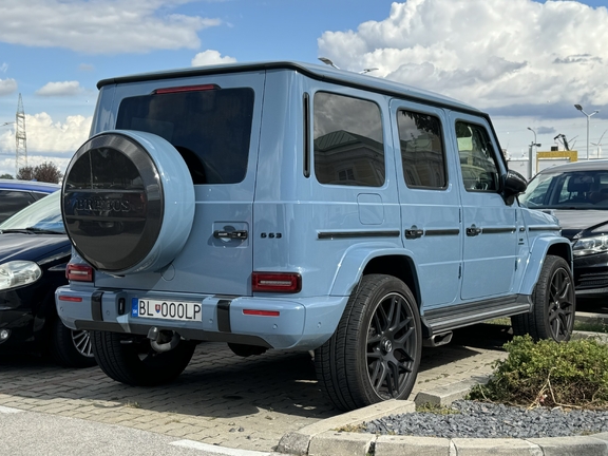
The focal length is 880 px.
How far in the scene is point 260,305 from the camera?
5.16m

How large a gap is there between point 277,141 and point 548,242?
3.71 metres

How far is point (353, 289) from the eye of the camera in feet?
18.2

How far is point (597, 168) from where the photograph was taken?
36.6 ft

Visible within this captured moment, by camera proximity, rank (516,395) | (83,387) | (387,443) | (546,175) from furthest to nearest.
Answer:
1. (546,175)
2. (83,387)
3. (516,395)
4. (387,443)

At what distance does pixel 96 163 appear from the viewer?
220 inches

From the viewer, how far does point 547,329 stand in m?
7.83

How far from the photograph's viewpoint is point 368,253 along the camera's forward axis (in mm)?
5598

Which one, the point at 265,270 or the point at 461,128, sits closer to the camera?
the point at 265,270

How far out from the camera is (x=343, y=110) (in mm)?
5789

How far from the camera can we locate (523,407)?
18.3ft

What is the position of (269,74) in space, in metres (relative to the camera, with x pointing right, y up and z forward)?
(-0.21, 0.95, 5.49)

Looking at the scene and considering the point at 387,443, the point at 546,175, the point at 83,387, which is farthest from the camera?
the point at 546,175

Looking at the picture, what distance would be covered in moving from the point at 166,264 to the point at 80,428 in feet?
3.73

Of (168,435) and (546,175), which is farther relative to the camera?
(546,175)

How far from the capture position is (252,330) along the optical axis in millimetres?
5191

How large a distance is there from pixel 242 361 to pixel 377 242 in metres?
2.59

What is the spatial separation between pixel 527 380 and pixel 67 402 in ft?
10.4

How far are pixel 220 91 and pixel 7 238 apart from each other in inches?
125

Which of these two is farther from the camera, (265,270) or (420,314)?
(420,314)

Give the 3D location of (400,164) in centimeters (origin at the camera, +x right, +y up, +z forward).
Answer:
(68, 45, 626)

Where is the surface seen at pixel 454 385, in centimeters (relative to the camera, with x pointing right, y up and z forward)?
(101, -106, 593)

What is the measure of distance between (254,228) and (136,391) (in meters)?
2.01
